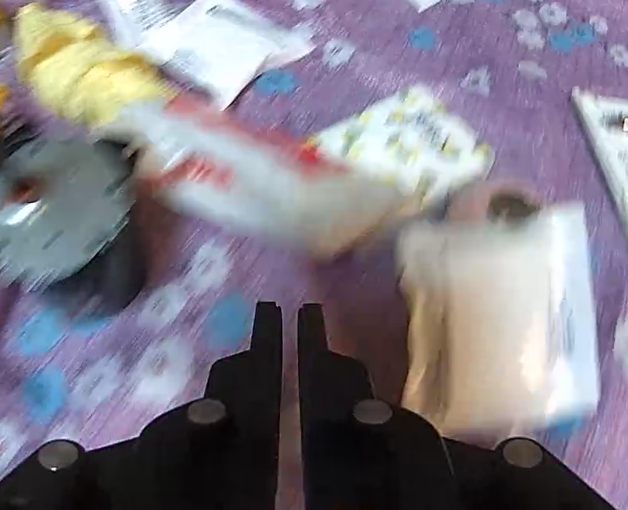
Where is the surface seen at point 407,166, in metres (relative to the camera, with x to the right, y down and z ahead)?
(0.037, -0.035, 0.189)

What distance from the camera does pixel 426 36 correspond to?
259mm

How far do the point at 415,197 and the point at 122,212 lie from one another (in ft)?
0.353

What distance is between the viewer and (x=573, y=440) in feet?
0.508

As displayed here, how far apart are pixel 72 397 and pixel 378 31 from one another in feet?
0.807

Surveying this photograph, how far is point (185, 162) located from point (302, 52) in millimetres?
127

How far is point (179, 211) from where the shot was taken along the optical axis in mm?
204

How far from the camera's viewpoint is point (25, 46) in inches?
8.31

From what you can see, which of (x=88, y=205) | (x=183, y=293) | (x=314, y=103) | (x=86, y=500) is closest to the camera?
(x=86, y=500)

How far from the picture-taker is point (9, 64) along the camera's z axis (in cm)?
25.4

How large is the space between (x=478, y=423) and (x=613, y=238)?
0.359 ft

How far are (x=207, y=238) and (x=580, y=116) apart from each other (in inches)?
7.83

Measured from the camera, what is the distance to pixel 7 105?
0.742 feet

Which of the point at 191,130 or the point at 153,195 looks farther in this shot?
the point at 153,195

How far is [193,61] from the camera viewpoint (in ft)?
0.763

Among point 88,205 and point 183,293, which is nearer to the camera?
point 88,205

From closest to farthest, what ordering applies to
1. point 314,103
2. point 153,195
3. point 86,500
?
1. point 86,500
2. point 153,195
3. point 314,103

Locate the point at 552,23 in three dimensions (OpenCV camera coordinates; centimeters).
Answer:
(16.3, -14.9, 27.0)

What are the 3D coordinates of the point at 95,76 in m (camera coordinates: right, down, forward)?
(-0.100, -0.079, 0.195)

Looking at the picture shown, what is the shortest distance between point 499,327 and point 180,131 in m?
0.128

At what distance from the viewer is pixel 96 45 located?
203 mm

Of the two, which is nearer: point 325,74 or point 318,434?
point 318,434

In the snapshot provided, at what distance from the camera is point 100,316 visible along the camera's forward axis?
176 millimetres
